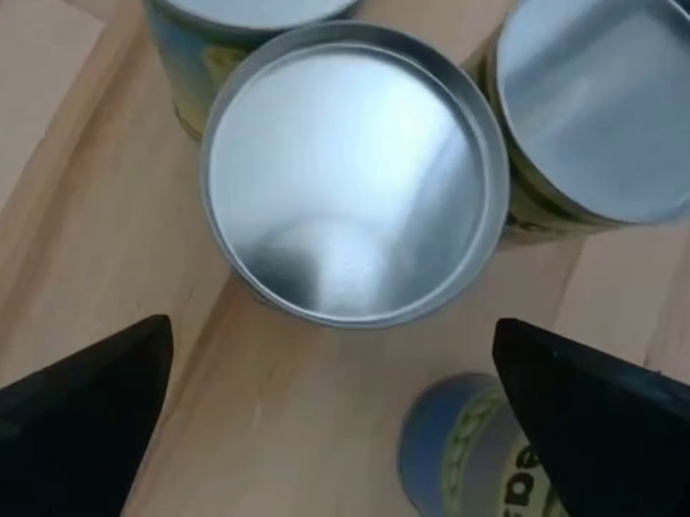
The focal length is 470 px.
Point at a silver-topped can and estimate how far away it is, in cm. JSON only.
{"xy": [357, 162], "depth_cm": 10.4}
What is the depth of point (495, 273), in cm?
20.6
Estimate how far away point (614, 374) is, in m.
0.08
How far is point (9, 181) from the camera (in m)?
0.19
